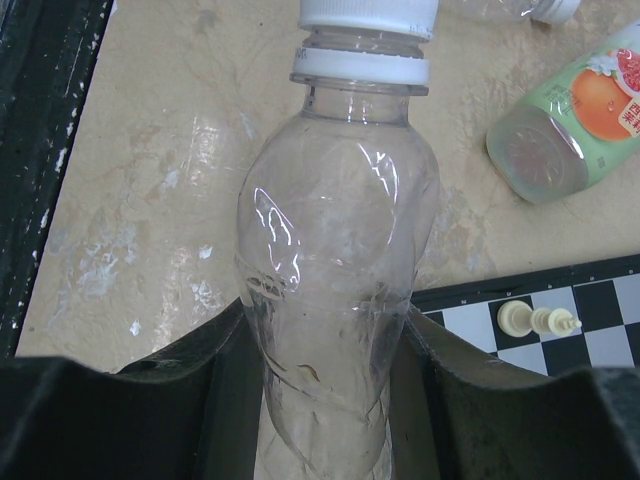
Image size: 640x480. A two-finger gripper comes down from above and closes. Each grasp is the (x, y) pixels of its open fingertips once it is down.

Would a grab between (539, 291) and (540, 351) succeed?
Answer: Yes

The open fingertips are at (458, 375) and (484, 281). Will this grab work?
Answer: No

